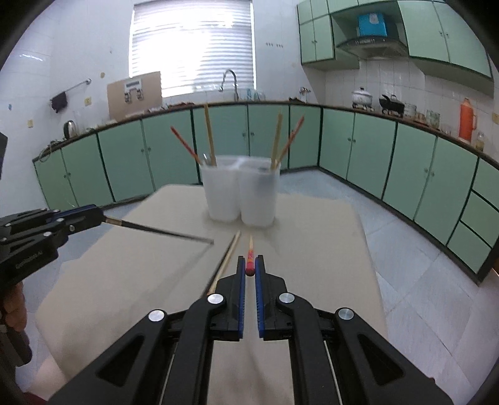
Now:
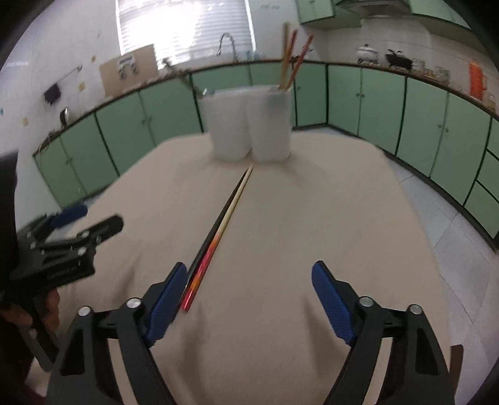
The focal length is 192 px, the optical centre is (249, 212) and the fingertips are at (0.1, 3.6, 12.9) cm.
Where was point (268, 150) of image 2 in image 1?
[255, 218]
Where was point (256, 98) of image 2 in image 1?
[248, 175]
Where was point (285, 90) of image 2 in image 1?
[275, 169]
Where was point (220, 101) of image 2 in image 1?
[217, 172]
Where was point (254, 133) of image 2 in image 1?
[244, 203]
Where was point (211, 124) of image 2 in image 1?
[207, 188]
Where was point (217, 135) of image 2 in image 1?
[212, 200]
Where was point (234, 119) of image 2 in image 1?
[227, 189]
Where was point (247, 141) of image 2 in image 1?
[238, 207]
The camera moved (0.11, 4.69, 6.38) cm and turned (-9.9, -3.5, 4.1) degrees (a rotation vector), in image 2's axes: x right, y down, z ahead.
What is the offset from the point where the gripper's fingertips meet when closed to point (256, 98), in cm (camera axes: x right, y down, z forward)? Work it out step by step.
In image 1: (248, 175)
Lens distortion: too large to triangulate
Estimated depth ≈ 24.0 cm
Right of the camera ≈ 1.0 cm
Down from the camera ≈ -16.3 cm
Offset = (right, down, depth) - fingertips = (1.0, -16.3, 24.0) - (0.1, 3.6, 12.9) = (0.9, -19.9, 11.1) cm
Between the fingers? no
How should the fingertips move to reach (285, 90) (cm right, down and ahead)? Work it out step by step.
In image 1: (275, 169)
Lens distortion: too large to triangulate
Estimated depth ≈ 22.7 cm
Right of the camera ≈ 5.1 cm
Down from the camera ≈ -17.1 cm
Offset = (right, down, depth) - fingertips = (5.1, -17.1, 22.7) - (0.1, 3.6, 12.9) = (5.0, -20.7, 9.8) cm
Between the fingers? no
